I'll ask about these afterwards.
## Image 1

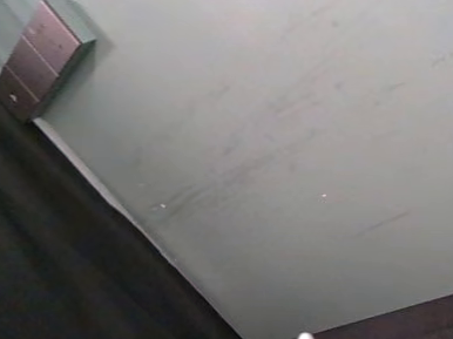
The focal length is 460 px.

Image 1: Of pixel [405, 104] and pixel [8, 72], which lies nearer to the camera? pixel [405, 104]
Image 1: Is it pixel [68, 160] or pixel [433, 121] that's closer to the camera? pixel [433, 121]
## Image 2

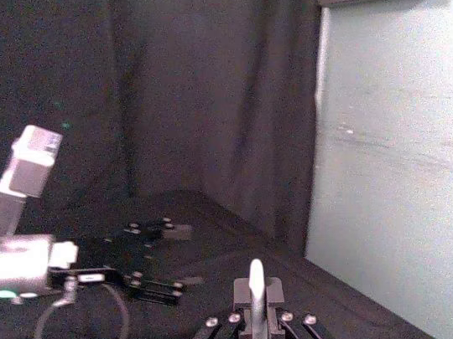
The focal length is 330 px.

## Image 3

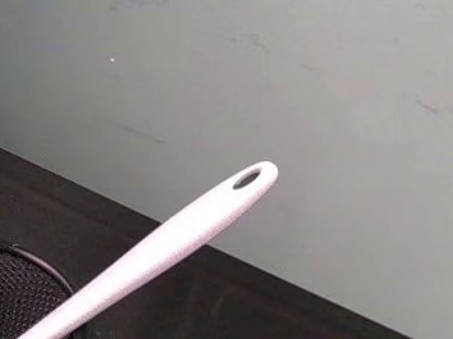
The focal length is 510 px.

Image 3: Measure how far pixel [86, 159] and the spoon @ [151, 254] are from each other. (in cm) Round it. 67
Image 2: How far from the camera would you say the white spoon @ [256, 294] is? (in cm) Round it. 15
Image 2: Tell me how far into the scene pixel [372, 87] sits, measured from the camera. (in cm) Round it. 74
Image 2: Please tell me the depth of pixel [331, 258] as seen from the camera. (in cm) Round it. 91
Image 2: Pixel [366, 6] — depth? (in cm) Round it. 72
